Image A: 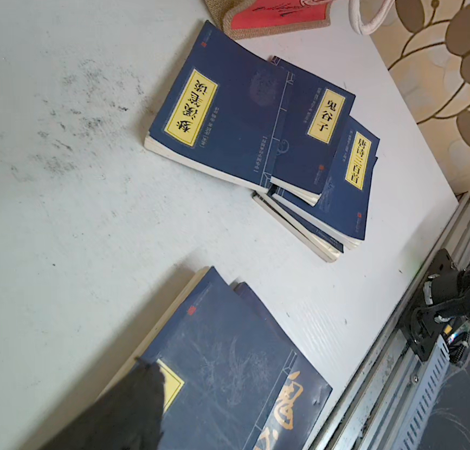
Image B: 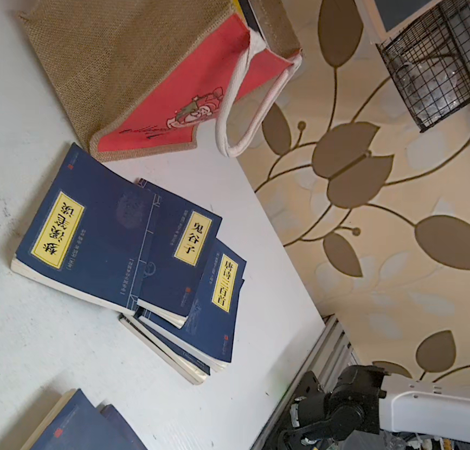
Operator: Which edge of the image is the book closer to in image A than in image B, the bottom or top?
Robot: top
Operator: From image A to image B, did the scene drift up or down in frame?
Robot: down
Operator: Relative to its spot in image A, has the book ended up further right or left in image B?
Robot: left
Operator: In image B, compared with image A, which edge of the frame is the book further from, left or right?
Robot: right
